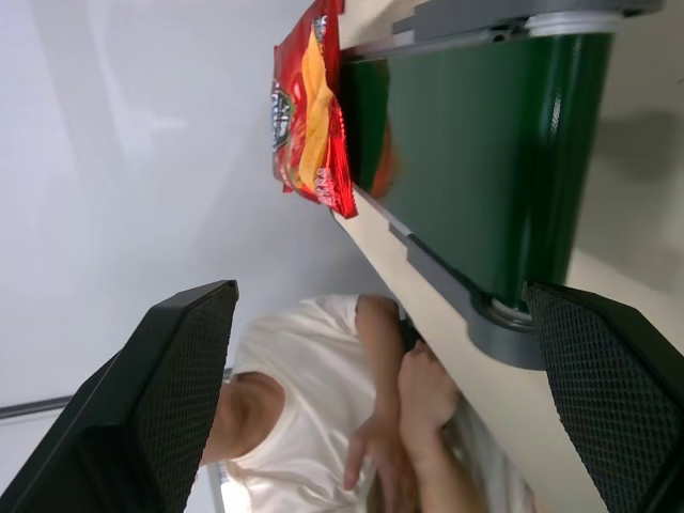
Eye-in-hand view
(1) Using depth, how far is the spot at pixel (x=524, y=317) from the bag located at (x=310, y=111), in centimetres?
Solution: 22 centimetres
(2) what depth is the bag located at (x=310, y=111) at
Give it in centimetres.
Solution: 29 centimetres
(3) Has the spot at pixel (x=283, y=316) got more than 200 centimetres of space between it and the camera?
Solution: no
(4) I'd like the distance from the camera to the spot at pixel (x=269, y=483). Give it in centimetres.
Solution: 68 centimetres
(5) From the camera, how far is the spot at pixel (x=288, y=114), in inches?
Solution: 13 inches
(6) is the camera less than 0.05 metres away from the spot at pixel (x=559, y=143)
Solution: no
